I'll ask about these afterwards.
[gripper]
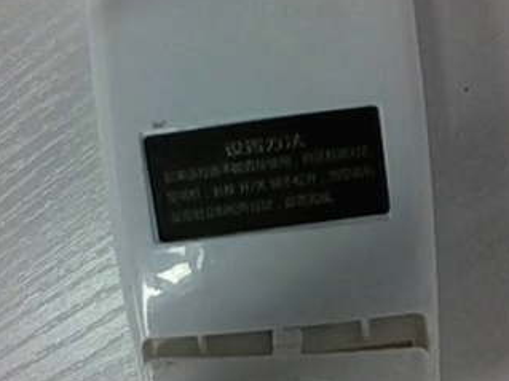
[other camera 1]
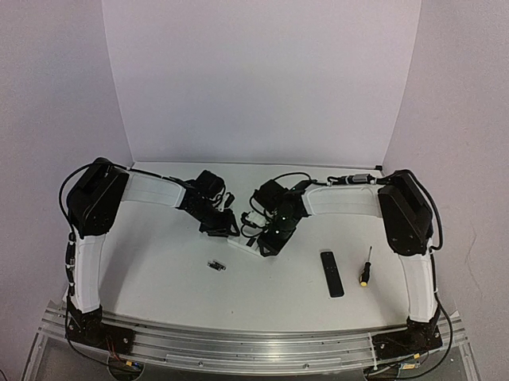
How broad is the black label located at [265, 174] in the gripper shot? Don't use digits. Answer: Seventeen millimetres
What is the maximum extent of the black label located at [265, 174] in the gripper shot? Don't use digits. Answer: Thirty-seven millimetres
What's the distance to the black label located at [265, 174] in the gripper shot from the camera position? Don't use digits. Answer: Eighty-five millimetres
